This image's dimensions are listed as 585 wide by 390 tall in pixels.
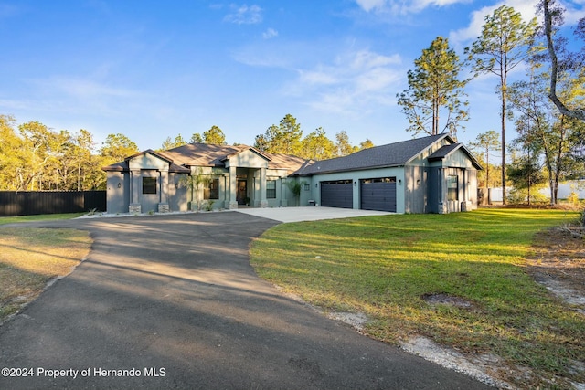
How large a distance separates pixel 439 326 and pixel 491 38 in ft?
96.6

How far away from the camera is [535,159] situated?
22.1 m

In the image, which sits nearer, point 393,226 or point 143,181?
point 393,226

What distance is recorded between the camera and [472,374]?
2.31 m

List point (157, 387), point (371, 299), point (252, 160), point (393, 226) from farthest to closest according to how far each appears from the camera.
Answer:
point (252, 160) → point (393, 226) → point (371, 299) → point (157, 387)

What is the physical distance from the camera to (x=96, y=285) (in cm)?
465

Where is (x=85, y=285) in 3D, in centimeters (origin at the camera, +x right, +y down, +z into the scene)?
(-356, 156, 464)

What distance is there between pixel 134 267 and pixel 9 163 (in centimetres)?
2844

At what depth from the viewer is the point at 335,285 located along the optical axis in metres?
4.63

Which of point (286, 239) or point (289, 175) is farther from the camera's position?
point (289, 175)

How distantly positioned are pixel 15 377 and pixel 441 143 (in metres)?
21.2

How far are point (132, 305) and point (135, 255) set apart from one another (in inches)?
138

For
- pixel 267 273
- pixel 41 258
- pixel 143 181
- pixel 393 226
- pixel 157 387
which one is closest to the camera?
pixel 157 387

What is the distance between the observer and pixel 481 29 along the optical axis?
2352cm

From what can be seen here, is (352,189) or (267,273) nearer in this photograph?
(267,273)

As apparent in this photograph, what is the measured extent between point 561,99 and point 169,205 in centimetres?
3047

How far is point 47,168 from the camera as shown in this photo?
2952 cm

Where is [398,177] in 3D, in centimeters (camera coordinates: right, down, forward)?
(665, -109, 1700)

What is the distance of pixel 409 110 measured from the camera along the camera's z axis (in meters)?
29.9

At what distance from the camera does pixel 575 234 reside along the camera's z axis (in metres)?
7.89

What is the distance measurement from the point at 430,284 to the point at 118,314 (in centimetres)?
473

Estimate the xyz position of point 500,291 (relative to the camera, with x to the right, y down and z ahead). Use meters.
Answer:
(3.27, 1.52, 4.24)

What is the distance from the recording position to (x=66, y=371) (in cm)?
235
